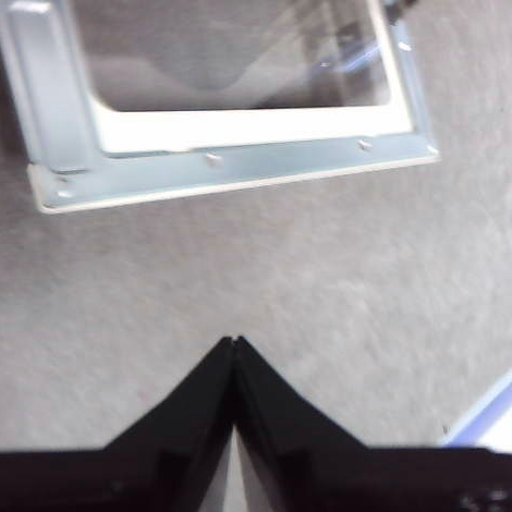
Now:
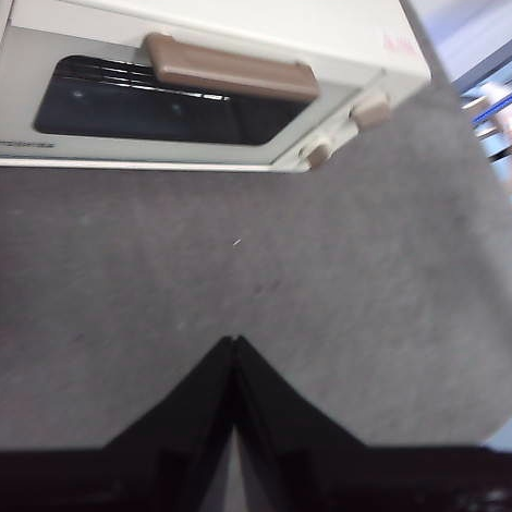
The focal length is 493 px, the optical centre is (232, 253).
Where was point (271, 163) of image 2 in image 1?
out of view
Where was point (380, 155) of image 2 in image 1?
out of view
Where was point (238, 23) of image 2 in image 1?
out of view
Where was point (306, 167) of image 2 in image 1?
out of view
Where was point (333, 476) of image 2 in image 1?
on the gripper
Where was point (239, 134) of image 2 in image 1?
out of view
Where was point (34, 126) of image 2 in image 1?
out of view
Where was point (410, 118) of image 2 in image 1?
out of view
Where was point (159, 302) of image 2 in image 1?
hidden
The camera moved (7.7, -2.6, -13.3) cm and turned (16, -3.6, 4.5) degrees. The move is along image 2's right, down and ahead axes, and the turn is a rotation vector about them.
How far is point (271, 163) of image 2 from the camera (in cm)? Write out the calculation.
Match in image 1: out of view, so can't triangulate
Depth ≈ 53.6 cm
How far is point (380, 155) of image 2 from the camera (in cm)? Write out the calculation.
Match in image 1: out of view, so can't triangulate
Depth ≈ 72.4 cm
